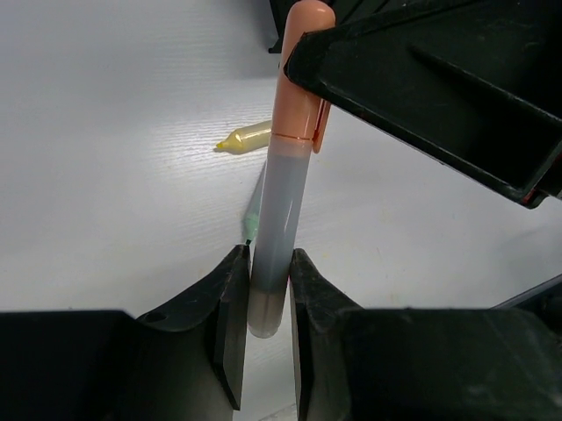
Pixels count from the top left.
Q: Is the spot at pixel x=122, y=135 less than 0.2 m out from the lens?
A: No.
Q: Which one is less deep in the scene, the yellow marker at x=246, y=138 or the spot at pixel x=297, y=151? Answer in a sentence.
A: Of the yellow marker at x=246, y=138 and the spot at pixel x=297, y=151, nearest the camera position is the spot at pixel x=297, y=151.
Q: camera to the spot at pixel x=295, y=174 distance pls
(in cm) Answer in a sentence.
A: The distance from the camera to the spot at pixel x=295, y=174 is 11.9 cm.
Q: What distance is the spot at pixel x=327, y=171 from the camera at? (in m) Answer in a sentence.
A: From where the picture was taken, the spot at pixel x=327, y=171 is about 0.406 m away.
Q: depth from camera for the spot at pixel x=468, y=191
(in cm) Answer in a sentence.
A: The spot at pixel x=468, y=191 has a depth from the camera of 49.5 cm.
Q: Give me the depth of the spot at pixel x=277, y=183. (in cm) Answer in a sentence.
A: From the viewpoint of this photo, the spot at pixel x=277, y=183 is 12.0 cm away.
